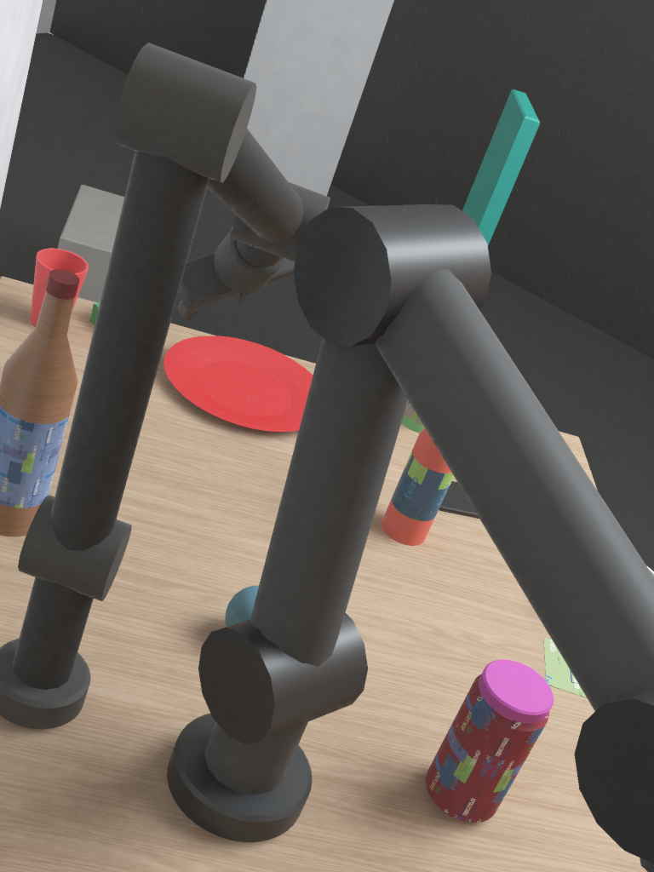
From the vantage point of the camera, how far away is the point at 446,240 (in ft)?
3.034

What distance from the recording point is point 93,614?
4.333 feet

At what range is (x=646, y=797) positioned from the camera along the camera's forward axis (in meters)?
0.752

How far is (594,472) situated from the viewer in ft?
12.842

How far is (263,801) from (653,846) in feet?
1.526

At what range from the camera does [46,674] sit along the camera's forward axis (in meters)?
1.155

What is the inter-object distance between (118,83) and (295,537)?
480.3 cm

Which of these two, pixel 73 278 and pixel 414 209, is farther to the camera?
pixel 73 278

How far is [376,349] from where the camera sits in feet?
3.081

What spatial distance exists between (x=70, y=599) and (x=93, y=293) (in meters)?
2.397

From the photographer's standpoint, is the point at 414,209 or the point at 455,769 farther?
the point at 455,769

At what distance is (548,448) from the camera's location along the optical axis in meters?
0.846

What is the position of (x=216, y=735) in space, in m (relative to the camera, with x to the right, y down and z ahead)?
(-0.098, 0.266, 1.138)

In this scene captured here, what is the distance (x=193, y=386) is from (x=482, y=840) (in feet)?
2.508

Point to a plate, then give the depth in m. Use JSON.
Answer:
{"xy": [240, 381], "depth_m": 1.808}

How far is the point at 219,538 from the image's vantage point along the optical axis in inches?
58.91

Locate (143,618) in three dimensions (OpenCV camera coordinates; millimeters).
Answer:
(-192, 191, 1340)

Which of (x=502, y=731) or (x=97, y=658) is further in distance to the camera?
(x=97, y=658)
